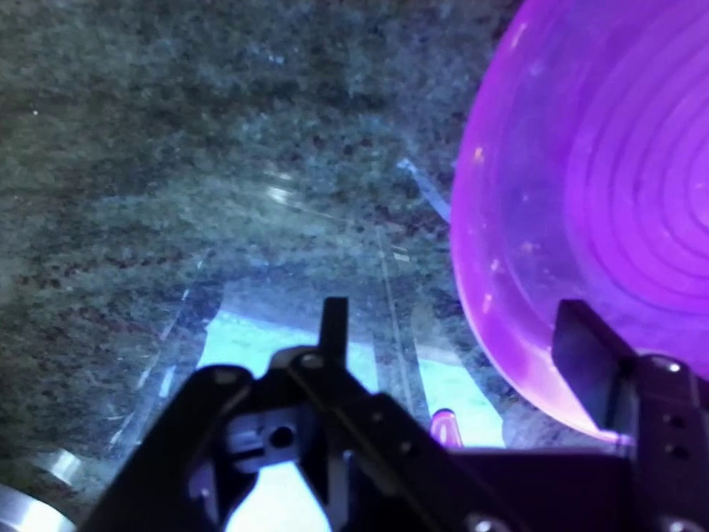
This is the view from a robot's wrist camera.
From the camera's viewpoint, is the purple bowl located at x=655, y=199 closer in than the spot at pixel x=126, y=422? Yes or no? yes
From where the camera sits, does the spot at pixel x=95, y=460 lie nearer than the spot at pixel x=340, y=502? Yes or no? no
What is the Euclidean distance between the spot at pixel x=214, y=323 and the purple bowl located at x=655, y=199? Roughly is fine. 17 cm
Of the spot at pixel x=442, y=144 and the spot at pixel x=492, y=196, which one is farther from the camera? the spot at pixel x=442, y=144
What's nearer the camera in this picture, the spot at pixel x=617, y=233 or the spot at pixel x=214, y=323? the spot at pixel x=617, y=233
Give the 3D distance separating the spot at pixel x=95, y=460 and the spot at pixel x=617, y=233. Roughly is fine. 25 cm
